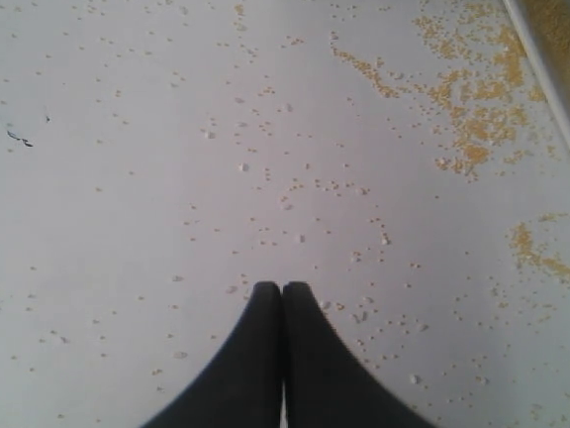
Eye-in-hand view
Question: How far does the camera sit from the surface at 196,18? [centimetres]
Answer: approximately 27.1 centimetres

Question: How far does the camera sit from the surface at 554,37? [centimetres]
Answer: approximately 31.3 centimetres

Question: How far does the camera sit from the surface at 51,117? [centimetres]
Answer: approximately 24.8 centimetres

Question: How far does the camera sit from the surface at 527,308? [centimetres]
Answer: approximately 28.9 centimetres

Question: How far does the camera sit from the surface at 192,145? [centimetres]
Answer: approximately 26.1 centimetres

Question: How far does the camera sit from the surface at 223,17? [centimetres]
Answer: approximately 27.4 centimetres

